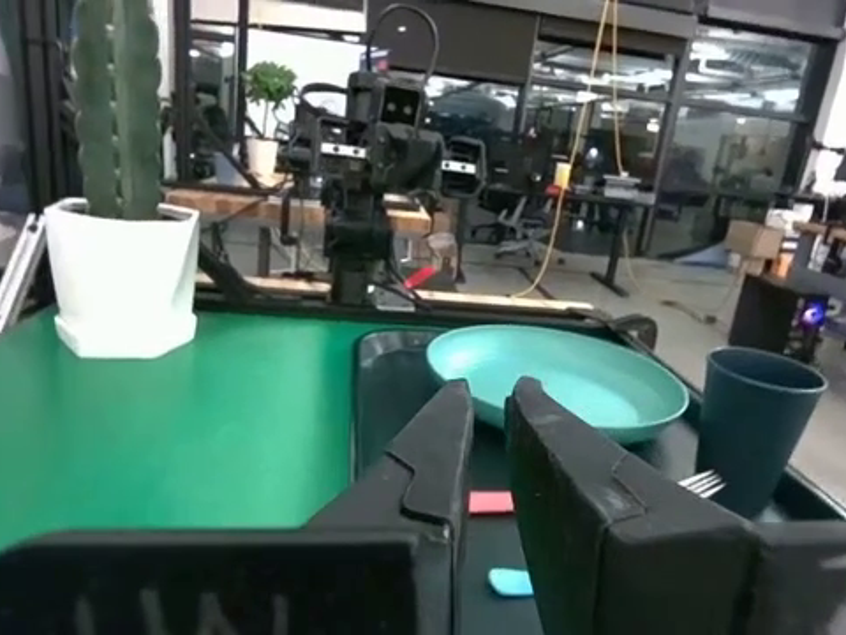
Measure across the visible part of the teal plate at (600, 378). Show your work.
Physical size ≈ 24.1 cm
Edge pixels: (432, 367), (686, 397)
Size in the image = sqrt((686 - 432)^2 + (397 - 367)^2) = 256 px
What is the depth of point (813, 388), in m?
0.413
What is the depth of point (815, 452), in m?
2.476
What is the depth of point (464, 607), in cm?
31.4
